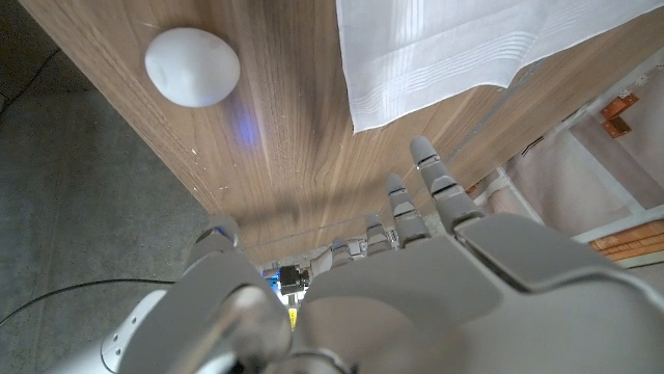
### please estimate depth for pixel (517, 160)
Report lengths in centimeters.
Around 61.9 cm.

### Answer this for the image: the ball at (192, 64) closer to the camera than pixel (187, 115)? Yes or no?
Yes.

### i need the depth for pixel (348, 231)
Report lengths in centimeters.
Around 77.0 cm.

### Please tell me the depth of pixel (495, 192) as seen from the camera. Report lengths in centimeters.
Around 71.0 cm.

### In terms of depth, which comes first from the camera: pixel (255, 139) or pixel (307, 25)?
Pixel (307, 25).

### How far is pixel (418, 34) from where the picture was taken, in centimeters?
Around 21.0 cm.

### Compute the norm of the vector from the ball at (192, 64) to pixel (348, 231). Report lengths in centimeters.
Around 67.3 cm.

